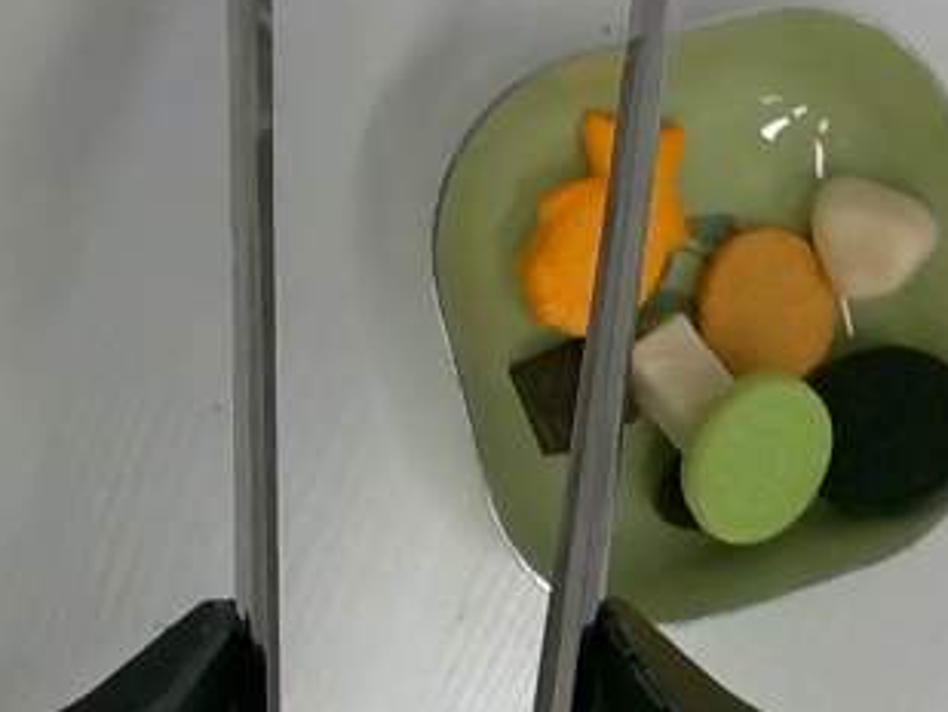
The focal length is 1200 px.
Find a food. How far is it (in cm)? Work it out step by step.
Location: (875, 234)
Opposite edges: (814, 237), (937, 237)
Apparent span = 937 - 814 = 123 px
Physical span ≈ 3.1 cm
Depth = focal length * physical span / apparent span = 1200 * 3.1 / 123 = 30.2 cm
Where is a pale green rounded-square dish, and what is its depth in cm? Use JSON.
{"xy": [790, 96], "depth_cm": 30.8}
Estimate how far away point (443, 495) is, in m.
0.325
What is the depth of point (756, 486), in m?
0.307
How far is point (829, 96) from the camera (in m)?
0.305
